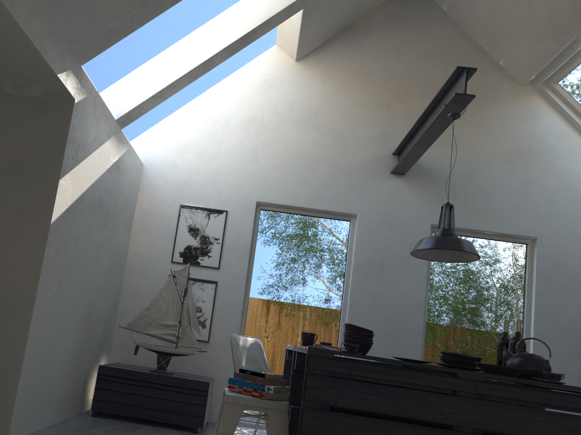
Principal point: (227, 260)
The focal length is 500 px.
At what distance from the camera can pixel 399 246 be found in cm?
471

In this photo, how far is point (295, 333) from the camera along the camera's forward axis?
4.72m

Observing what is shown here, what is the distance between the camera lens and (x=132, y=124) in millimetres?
13327

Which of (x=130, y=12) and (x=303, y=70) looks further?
(x=303, y=70)

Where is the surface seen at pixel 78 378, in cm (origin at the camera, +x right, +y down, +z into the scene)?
(-119, 93, 388)

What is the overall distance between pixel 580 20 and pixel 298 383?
3.72m

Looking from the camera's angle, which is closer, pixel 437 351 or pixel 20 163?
pixel 20 163

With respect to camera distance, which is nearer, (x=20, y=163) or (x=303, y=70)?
(x=20, y=163)

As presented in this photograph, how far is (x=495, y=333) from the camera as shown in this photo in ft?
15.1

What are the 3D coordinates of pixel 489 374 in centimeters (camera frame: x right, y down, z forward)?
(119, 52, 227)

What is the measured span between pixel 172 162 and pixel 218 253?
103 cm

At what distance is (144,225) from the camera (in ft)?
16.0

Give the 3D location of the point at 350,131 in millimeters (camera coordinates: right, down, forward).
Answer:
(1215, -1278, 4921)

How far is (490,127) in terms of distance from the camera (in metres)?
4.86

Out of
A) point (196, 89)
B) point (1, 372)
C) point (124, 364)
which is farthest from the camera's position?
point (196, 89)

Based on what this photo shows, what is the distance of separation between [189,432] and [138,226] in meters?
2.02

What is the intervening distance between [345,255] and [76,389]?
2723mm

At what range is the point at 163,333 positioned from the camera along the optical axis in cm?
423

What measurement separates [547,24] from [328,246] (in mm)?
2654

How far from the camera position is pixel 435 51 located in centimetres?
501

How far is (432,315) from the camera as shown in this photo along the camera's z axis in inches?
184

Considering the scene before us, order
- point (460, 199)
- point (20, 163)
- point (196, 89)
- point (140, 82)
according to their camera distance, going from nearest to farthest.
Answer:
point (20, 163)
point (140, 82)
point (460, 199)
point (196, 89)

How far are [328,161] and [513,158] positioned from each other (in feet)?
5.81
